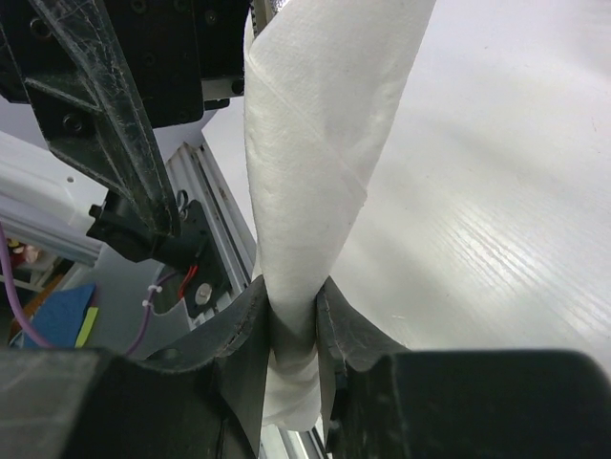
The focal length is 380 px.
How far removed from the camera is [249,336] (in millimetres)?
91

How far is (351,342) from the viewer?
0.260ft

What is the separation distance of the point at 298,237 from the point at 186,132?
0.678 m

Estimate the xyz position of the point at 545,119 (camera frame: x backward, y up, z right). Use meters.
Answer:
(-0.297, 0.090, 0.190)

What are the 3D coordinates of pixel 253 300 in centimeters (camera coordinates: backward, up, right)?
(-11.1, -2.0, -1.6)

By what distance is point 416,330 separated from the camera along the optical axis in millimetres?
289

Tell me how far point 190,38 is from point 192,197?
48.0 centimetres

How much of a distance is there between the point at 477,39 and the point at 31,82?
39.4 cm

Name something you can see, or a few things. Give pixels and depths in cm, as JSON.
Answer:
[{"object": "paper napkin", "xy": [314, 152], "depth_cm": 9.7}]

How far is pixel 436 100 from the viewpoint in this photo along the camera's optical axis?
0.377 m

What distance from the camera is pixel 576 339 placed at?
0.225 metres

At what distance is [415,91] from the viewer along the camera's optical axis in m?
0.402

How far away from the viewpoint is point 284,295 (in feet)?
0.389

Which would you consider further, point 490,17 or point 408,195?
point 490,17

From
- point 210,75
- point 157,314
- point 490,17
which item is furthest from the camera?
point 157,314

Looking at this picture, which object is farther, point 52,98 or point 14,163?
point 14,163

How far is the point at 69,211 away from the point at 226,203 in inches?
7.95

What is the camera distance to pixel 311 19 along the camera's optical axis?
3.30 inches
